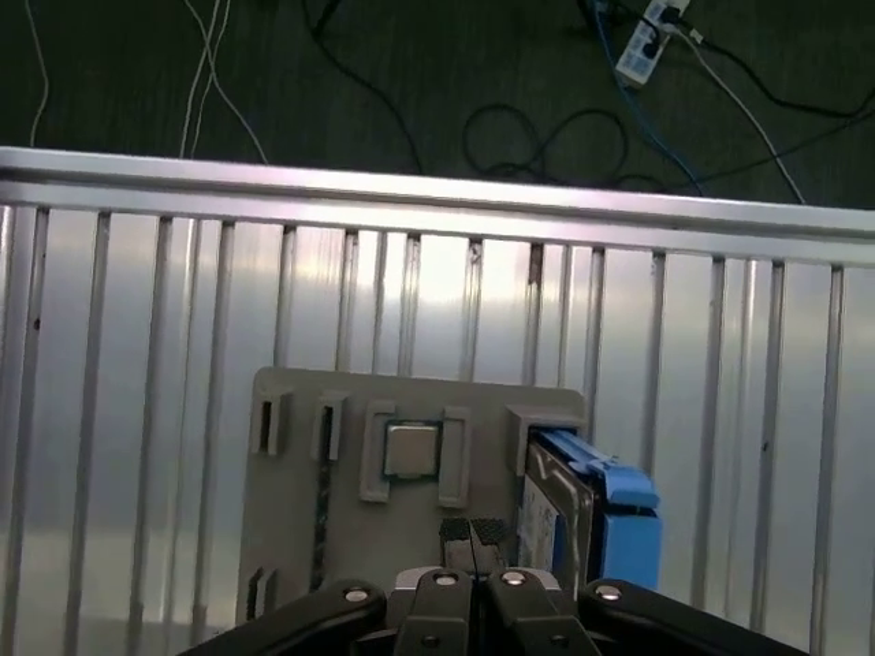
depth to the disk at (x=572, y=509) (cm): 21
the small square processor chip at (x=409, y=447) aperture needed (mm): 31
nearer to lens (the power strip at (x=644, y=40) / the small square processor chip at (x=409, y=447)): small square processor chip
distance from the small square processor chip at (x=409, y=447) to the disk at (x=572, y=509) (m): 0.14
